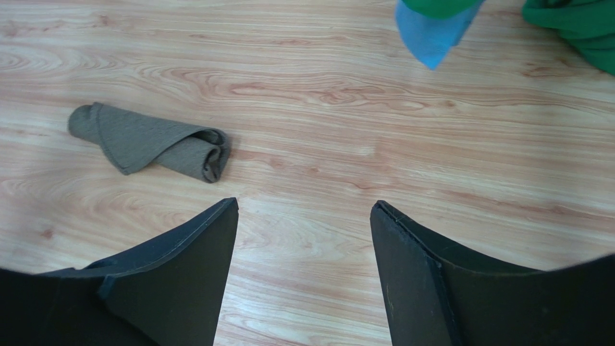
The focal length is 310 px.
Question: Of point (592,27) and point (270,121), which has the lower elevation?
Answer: point (270,121)

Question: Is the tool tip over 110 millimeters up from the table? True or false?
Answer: true

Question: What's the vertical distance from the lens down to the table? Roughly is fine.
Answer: 360 millimeters

